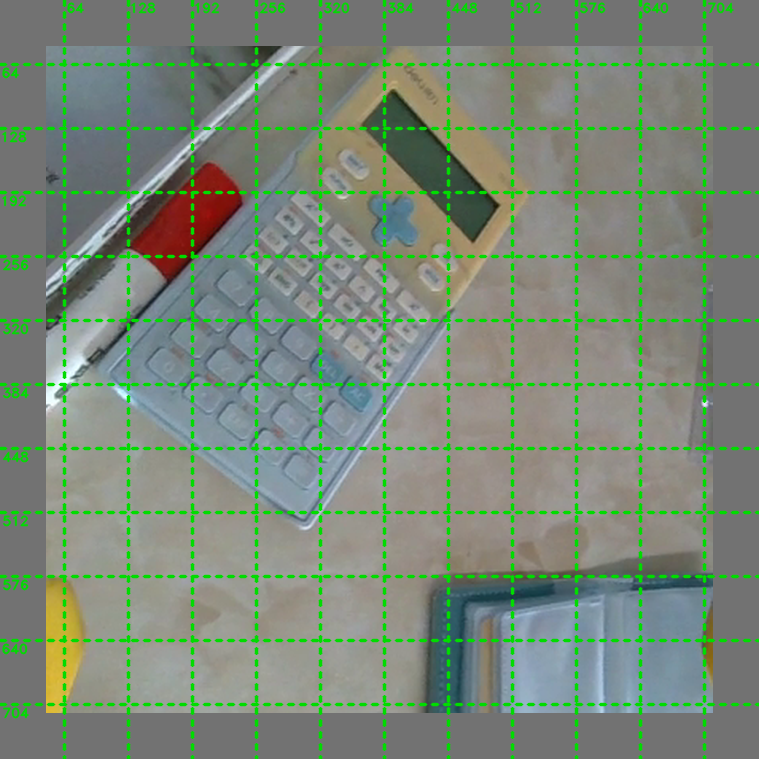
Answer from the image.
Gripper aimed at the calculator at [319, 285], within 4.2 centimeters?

yes

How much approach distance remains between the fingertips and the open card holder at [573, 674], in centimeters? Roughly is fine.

~11 centimeters

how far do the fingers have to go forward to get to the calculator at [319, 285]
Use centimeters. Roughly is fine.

~13 centimeters

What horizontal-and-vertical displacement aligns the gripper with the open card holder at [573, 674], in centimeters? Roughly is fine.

right 7 centimeters, down 14 centimeters

